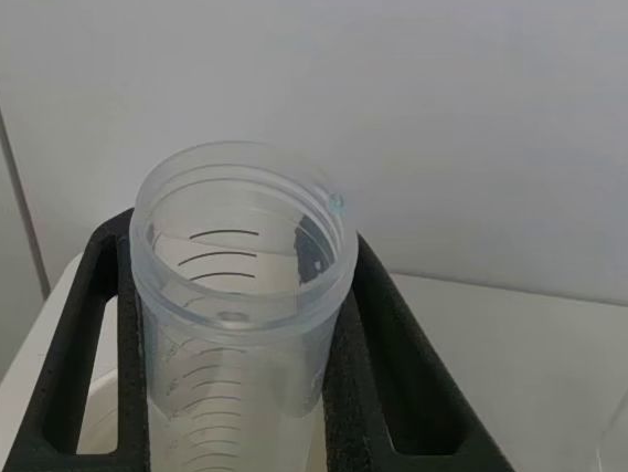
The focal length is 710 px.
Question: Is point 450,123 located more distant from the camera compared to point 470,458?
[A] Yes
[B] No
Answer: [A]

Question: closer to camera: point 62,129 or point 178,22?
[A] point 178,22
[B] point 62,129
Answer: [A]

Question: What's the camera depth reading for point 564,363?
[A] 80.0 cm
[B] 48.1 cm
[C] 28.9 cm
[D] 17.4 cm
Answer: [C]

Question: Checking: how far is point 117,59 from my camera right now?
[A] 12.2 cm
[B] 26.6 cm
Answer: [B]

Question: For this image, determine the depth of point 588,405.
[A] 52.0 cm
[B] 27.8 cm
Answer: [B]

